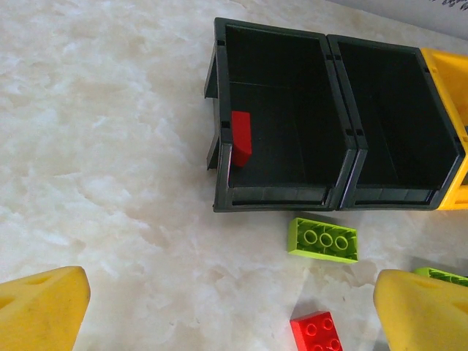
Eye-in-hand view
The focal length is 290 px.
The lime green lego located at column 324, row 239 is out of line with the gripper, and to fix that it must be moved in the image to the left.
The way the red lego located at column 316, row 333 must go, vertically in the frame, to land at the lime green lego located at column 324, row 239 is up.
Decreasing the gripper's distance from the red lego located at column 316, row 333 requires a lateral move to the right.
